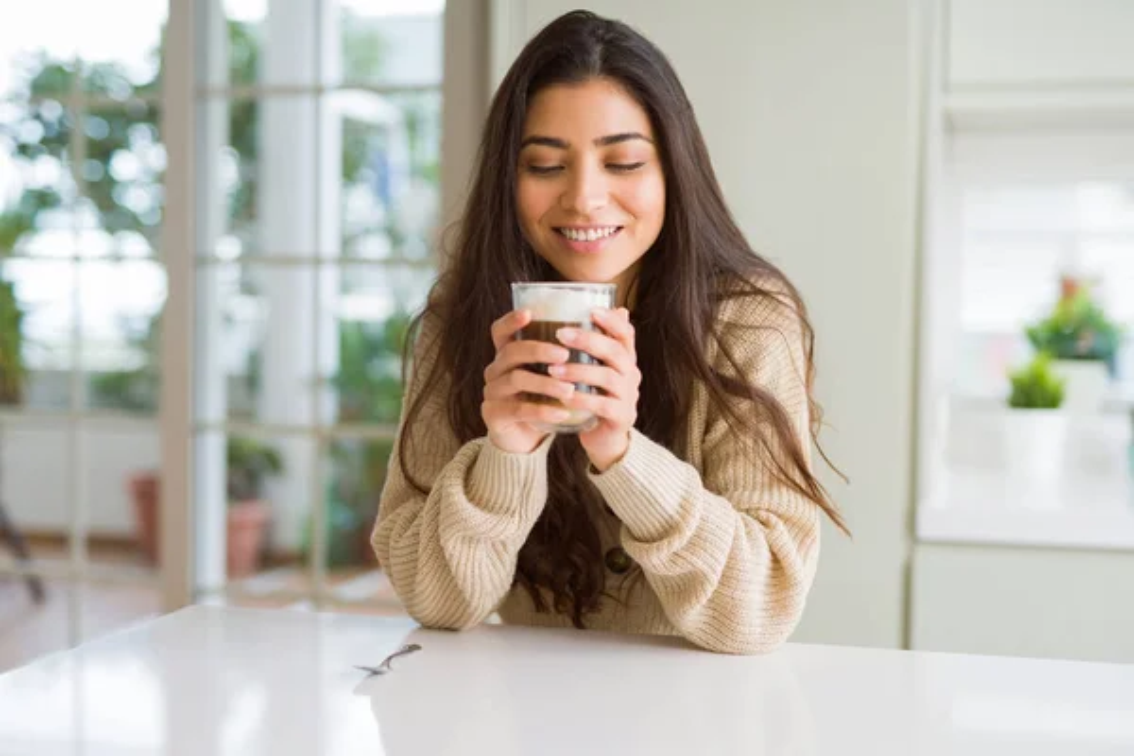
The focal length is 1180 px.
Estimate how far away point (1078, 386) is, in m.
2.576
